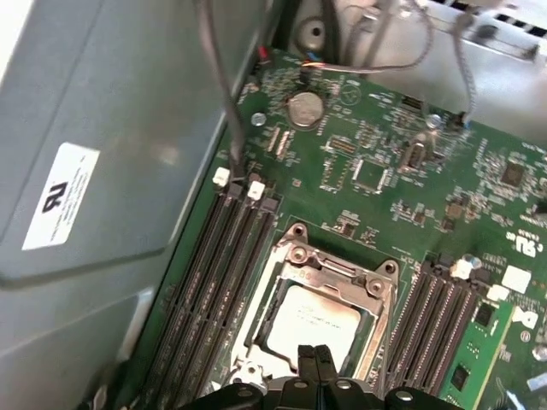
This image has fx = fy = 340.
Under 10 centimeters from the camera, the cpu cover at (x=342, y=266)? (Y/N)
N

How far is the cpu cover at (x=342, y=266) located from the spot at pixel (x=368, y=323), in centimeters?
4 centimeters

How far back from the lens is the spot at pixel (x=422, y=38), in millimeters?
205 millimeters

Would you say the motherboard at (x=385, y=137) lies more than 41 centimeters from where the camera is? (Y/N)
N

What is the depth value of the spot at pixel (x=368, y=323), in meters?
0.19 meters

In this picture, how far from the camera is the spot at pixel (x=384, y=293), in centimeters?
18 centimeters

